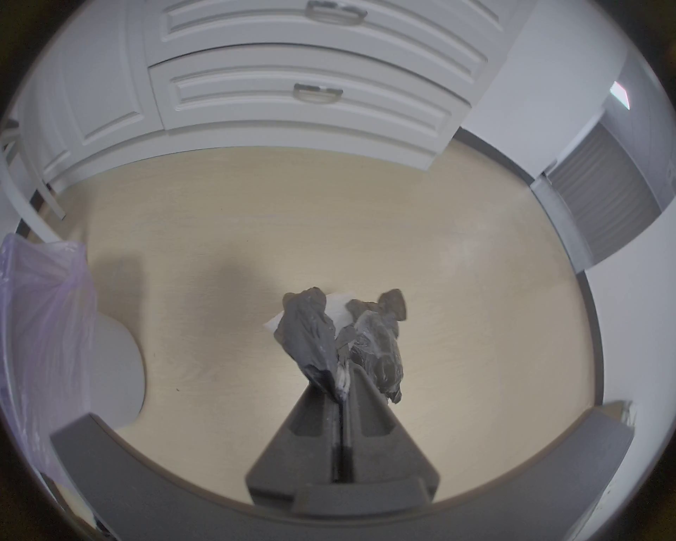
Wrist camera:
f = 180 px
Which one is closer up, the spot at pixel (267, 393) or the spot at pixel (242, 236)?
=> The spot at pixel (267, 393)
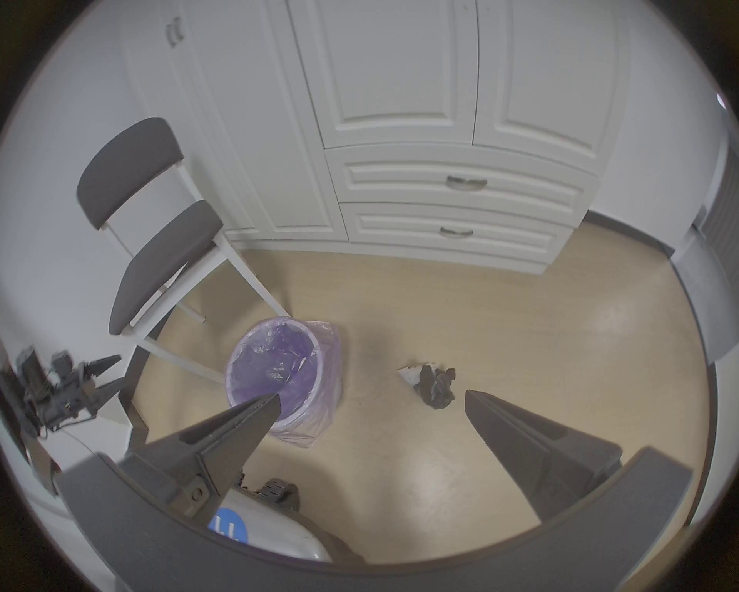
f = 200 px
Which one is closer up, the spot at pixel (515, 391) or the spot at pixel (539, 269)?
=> The spot at pixel (515, 391)
